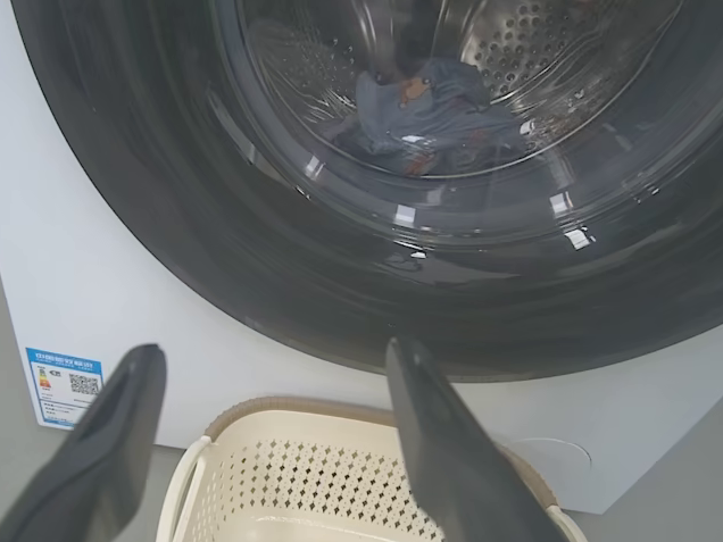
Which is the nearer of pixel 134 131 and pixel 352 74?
pixel 134 131

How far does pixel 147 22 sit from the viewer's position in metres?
0.275

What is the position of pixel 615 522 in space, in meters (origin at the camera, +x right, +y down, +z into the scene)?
(0.254, 0.252, 0.593)

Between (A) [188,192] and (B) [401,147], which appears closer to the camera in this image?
(A) [188,192]

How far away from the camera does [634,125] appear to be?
36.0 cm

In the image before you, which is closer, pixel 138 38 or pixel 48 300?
pixel 138 38

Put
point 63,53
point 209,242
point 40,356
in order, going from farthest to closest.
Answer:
point 40,356 → point 209,242 → point 63,53

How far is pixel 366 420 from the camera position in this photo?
0.477 m

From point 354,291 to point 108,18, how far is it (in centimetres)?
21.1

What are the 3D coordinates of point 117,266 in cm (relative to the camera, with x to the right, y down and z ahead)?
(-17.6, -0.3, 38.8)

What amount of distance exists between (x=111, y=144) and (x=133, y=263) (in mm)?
113

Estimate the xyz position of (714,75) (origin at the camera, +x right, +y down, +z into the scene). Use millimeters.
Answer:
(196, -109, 326)

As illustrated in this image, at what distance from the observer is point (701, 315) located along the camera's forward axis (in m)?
0.353

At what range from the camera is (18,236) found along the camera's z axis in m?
0.372

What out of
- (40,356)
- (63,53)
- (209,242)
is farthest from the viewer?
(40,356)

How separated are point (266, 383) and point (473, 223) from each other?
8.45 inches

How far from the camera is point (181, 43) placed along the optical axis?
0.953 ft

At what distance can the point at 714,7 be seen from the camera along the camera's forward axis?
0.312 metres

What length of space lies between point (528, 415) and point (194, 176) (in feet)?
1.120

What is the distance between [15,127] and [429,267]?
0.904 feet

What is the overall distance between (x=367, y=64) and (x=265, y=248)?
0.526 ft

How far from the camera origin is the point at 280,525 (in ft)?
1.722

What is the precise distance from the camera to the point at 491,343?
1.238 ft
